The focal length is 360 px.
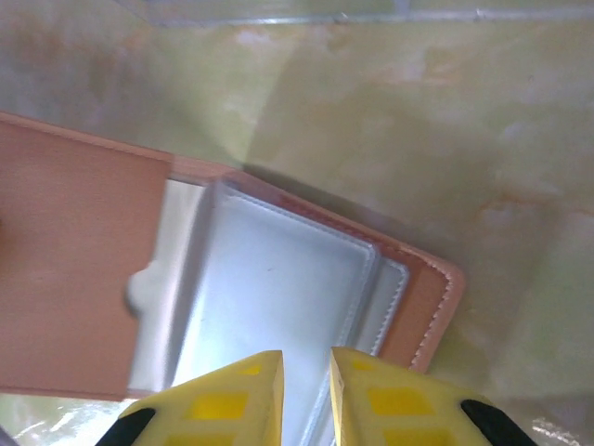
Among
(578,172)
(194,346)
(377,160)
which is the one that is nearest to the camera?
(578,172)

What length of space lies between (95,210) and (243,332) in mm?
63

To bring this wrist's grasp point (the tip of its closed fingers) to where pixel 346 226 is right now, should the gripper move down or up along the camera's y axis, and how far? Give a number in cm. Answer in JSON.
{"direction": "up", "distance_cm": 3.6}

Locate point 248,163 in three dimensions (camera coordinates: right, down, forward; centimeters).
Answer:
(-1.8, -2.1, 12.5)

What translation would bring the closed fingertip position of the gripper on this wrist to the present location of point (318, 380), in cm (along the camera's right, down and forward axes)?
(0.4, 1.3, 2.1)

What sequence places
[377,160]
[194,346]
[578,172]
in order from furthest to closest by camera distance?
[194,346] > [377,160] > [578,172]

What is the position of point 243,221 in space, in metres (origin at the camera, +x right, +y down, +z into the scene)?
(-0.018, -0.001, 0.118)

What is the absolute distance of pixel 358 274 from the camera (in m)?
0.103

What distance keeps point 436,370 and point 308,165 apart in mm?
71

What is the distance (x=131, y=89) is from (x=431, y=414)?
0.509 feet

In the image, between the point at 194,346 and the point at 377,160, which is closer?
the point at 377,160

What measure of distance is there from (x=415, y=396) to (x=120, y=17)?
0.171 m

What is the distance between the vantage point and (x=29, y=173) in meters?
0.110

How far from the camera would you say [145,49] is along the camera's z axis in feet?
0.468

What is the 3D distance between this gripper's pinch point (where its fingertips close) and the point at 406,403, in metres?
0.031

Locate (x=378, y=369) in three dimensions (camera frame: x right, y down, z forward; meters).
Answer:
(0.017, 0.031, 0.076)

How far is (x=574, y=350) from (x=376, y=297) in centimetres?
4.8

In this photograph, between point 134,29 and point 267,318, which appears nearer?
point 267,318

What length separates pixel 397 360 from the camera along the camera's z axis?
103mm

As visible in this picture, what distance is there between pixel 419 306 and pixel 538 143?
50 millimetres

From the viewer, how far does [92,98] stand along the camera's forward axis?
16.2 centimetres

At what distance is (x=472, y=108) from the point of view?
0.090m

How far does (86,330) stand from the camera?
130mm

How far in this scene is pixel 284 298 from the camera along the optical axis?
11.5 centimetres

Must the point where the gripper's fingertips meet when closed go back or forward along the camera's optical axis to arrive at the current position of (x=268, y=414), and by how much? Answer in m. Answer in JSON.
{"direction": "back", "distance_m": 0.028}

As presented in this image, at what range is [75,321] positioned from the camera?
0.417 ft

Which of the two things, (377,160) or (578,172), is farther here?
(377,160)
